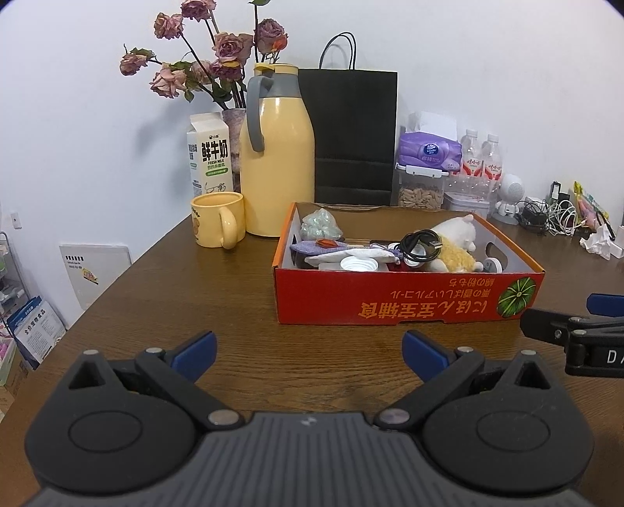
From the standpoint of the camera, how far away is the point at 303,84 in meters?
0.54

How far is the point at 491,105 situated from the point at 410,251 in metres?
0.58

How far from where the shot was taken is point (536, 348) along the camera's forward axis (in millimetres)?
254

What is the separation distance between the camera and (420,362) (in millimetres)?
116

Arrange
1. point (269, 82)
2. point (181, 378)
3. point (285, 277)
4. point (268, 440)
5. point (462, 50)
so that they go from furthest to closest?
point (462, 50), point (269, 82), point (285, 277), point (181, 378), point (268, 440)

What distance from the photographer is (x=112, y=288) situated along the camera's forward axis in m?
0.37

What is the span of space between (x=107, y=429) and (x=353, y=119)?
2.039 ft

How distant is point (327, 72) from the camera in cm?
51.6

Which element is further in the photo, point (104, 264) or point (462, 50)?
point (104, 264)

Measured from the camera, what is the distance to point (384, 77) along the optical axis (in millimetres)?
494

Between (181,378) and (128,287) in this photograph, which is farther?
(128,287)

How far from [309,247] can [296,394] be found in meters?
0.19

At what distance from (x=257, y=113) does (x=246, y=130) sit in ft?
0.21

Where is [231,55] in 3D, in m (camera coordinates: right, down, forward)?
(-0.142, -0.373, 0.420)

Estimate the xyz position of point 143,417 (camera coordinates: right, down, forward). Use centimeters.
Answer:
(-3.8, 3.6, 5.2)

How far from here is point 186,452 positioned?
0.04 m

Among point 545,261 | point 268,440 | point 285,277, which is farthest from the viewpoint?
point 545,261

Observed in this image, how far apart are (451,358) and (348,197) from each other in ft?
1.84

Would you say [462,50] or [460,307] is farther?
[462,50]

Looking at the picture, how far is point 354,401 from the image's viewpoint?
8.78 inches

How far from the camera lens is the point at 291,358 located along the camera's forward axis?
26.9 centimetres

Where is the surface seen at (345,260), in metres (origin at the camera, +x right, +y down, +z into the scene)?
(0.039, -0.001, 0.319)

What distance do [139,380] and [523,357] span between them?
132mm
